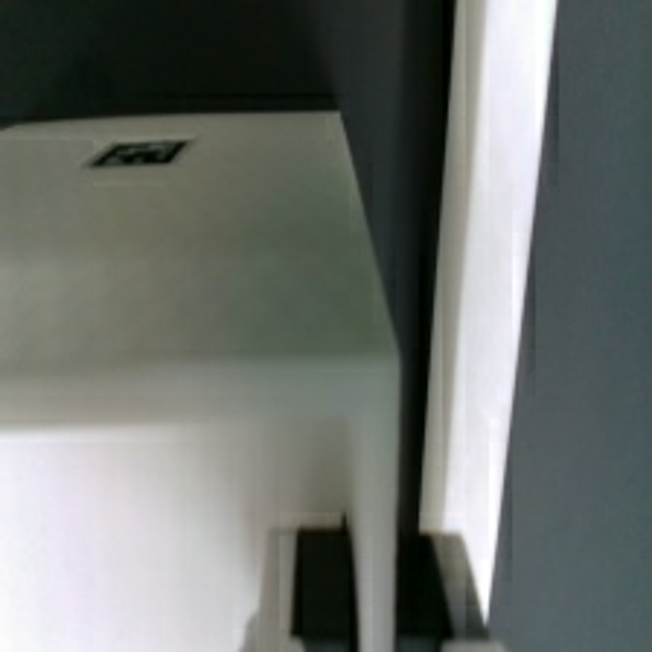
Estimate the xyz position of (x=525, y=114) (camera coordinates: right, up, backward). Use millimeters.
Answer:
(59, 35, -140)

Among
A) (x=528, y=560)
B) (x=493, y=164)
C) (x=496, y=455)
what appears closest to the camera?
(x=493, y=164)

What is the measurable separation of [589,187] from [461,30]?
6.3cm

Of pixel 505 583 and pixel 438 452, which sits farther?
pixel 505 583

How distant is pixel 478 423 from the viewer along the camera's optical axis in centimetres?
16.1

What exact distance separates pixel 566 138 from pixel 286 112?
0.103 metres

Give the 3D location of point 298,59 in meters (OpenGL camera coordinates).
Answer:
(-0.011, 0.052, -0.162)

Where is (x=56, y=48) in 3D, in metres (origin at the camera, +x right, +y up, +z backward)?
(-0.094, 0.053, -0.158)

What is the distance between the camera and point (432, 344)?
0.605 ft

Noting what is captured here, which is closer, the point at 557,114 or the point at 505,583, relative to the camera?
the point at 557,114

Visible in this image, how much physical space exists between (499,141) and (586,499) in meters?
0.114

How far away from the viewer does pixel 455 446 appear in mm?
162

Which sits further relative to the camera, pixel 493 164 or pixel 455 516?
pixel 455 516

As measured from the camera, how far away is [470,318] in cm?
15.3

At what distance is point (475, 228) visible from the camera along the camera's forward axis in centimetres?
14.7

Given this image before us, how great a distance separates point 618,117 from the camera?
170mm

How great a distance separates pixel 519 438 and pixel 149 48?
16.7cm

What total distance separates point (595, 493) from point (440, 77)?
0.410ft

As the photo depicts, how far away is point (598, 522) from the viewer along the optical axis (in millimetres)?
205

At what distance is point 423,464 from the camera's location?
195mm

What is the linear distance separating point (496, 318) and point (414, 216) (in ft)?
0.127

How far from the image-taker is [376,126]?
0.168 meters

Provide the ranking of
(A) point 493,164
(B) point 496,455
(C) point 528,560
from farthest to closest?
(C) point 528,560 → (B) point 496,455 → (A) point 493,164
